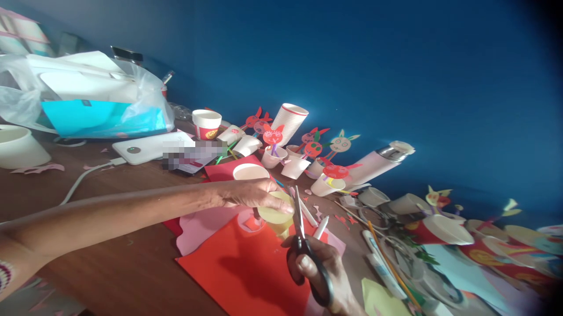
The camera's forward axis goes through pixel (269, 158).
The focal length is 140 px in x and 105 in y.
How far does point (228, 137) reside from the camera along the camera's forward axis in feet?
1.36

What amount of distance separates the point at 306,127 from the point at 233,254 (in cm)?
41.8

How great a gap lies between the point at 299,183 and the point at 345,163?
0.544 feet

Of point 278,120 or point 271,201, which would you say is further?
point 278,120

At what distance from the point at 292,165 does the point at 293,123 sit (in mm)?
149

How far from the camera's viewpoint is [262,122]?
1.414ft

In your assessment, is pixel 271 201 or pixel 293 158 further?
pixel 293 158

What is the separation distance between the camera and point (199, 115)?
0.37 m

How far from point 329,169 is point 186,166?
13.10 inches

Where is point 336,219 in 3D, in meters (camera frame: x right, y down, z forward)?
(0.169, 0.206, 0.348)

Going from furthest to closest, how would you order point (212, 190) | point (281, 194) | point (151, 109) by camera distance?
point (151, 109), point (281, 194), point (212, 190)

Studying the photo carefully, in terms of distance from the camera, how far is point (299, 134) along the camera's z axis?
43.3 centimetres

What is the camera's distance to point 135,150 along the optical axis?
0.962ft

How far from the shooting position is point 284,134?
1.260 feet

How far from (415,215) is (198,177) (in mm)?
695

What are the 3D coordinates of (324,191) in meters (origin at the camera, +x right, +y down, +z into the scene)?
(0.146, 0.121, 0.368)

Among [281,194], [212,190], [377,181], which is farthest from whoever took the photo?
[377,181]

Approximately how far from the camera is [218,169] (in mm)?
351

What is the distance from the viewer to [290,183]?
0.40 metres

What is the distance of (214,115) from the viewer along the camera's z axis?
0.39 metres

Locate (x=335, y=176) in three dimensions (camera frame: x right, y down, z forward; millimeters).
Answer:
(158, 58, 329)

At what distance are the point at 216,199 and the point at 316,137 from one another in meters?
0.34

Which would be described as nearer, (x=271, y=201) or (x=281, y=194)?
(x=271, y=201)
